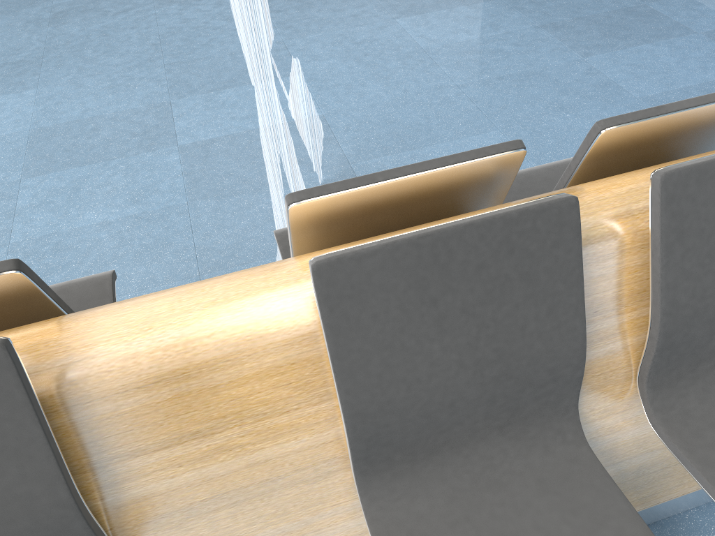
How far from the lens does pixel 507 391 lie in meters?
1.20

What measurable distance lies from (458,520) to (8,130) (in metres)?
3.15

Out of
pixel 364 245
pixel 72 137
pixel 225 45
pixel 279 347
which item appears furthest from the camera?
pixel 225 45

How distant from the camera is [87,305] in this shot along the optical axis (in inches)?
66.2

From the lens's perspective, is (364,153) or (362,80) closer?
(364,153)

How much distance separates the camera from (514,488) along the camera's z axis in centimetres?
124

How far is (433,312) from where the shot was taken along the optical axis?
109cm

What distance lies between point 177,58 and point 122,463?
3191 mm

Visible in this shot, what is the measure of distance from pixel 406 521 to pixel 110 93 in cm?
312

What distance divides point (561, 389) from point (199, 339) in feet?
2.35

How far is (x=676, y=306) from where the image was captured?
1220 mm

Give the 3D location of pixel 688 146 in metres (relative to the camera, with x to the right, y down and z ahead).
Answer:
(0.77, -0.28, 1.43)

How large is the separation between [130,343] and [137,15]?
399 cm

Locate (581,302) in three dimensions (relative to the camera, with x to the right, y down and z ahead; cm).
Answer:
(42, 6, 116)

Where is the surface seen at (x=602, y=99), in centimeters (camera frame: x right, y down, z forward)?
(121, -83, 306)

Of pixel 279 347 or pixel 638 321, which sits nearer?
pixel 279 347

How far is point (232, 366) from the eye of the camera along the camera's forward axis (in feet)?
3.63

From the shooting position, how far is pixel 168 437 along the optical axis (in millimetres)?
1124

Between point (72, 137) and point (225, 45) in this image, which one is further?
point (225, 45)

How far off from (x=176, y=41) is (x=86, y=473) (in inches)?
136

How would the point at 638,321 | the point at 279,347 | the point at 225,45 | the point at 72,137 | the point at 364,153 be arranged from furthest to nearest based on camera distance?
the point at 225,45 → the point at 72,137 → the point at 364,153 → the point at 638,321 → the point at 279,347

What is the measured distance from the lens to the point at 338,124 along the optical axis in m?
3.07

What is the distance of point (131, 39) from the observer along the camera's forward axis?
4.06m
